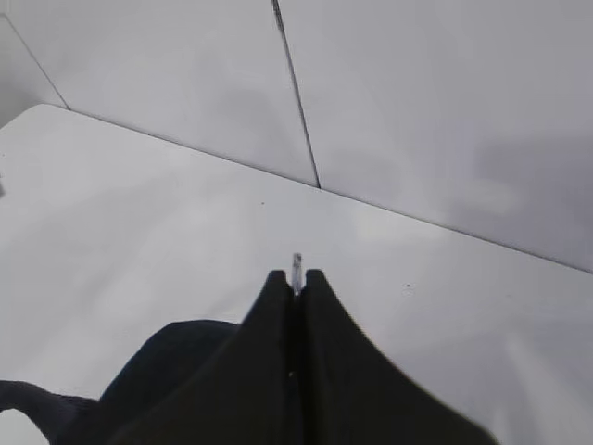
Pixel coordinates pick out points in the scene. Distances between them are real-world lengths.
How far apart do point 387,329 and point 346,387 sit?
0.309 metres

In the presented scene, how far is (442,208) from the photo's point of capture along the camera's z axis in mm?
402

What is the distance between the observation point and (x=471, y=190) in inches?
14.44

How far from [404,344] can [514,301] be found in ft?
0.307

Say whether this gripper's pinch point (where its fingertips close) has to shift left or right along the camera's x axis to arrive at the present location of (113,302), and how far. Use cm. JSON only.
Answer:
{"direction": "left", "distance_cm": 17.3}

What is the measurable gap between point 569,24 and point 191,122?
384 millimetres

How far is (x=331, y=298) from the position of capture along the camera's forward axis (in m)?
0.099

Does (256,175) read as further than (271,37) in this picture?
Yes

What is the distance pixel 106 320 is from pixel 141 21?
0.911 ft

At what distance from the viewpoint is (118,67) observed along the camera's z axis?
510mm

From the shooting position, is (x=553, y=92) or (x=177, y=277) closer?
(x=553, y=92)

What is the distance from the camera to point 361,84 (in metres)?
0.343

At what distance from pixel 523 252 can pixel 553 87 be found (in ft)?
0.540

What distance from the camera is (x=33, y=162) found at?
604mm

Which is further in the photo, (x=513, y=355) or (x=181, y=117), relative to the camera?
(x=181, y=117)

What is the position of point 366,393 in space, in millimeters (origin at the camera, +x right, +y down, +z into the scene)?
(10, 28, 67)

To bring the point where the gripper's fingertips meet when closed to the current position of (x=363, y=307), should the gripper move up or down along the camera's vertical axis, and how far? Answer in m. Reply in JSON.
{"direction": "down", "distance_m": 0.059}

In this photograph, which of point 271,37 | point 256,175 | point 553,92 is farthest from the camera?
point 256,175

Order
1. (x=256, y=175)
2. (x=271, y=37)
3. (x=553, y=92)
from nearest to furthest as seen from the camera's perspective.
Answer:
(x=553, y=92)
(x=271, y=37)
(x=256, y=175)

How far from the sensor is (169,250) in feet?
1.507

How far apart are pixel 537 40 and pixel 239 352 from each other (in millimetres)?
253

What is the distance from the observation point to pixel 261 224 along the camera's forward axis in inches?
18.06

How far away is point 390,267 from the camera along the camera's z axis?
40.0 centimetres

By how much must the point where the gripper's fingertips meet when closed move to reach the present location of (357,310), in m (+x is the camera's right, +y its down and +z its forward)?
(0.050, 0.062, 0.258)

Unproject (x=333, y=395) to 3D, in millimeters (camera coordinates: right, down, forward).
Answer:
(5, 28, 66)

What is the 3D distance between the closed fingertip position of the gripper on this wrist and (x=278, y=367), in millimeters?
46

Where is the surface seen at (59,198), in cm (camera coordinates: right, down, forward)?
(-28.4, -0.8, 54.5)
